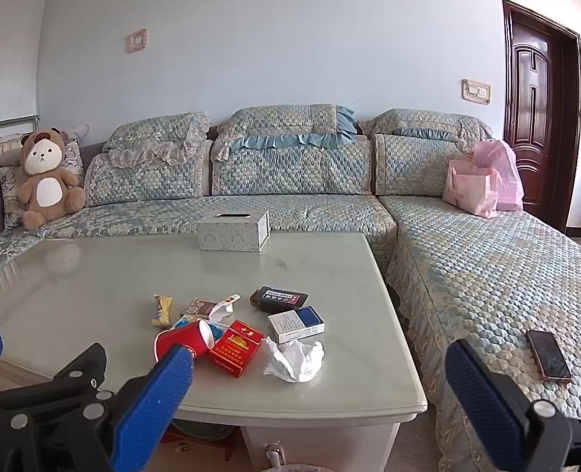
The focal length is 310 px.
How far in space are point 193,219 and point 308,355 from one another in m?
1.07

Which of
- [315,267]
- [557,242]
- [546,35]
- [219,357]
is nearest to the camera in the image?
[219,357]

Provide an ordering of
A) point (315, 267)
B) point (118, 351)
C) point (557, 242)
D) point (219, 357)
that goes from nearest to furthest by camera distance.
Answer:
point (219, 357)
point (118, 351)
point (315, 267)
point (557, 242)

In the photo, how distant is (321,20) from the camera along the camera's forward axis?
1.78 m

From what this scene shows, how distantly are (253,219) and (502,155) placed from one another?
4.409ft

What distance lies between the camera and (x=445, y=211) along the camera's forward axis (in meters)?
1.43

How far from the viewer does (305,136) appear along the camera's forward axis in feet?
5.75

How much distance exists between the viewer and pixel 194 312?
57.0cm

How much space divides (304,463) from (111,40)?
2874mm

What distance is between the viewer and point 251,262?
815mm

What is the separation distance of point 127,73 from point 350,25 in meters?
1.67

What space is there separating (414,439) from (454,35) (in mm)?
2475

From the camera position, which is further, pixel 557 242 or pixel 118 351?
pixel 557 242

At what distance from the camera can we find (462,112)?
1.92m

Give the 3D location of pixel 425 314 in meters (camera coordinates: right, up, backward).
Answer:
(0.381, -0.220, -0.813)

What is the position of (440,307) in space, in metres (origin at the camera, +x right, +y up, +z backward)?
(0.383, -0.180, -0.721)

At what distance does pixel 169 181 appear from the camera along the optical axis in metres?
1.77

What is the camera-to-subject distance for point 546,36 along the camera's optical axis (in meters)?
1.70

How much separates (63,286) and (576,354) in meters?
1.30

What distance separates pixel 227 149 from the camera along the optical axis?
1.75 meters

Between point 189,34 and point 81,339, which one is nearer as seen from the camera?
point 81,339

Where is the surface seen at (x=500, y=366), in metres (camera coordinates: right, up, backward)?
(0.395, -0.244, -0.457)

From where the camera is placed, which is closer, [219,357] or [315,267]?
[219,357]
